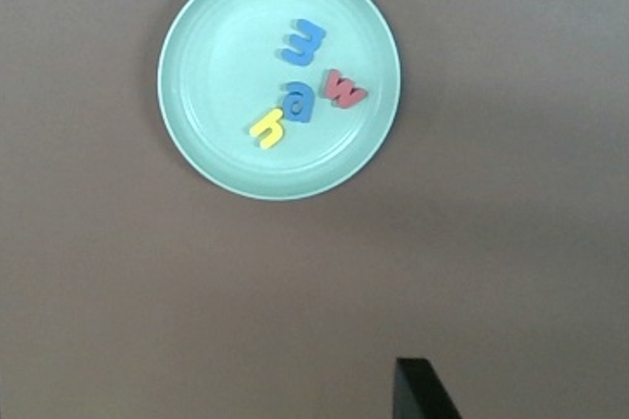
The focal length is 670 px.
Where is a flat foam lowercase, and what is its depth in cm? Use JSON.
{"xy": [302, 109], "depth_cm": 57.4}
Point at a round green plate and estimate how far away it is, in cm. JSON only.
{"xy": [200, 87], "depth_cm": 57.3}
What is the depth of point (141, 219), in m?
0.607
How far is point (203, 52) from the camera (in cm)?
56.7
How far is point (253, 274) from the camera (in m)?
0.620
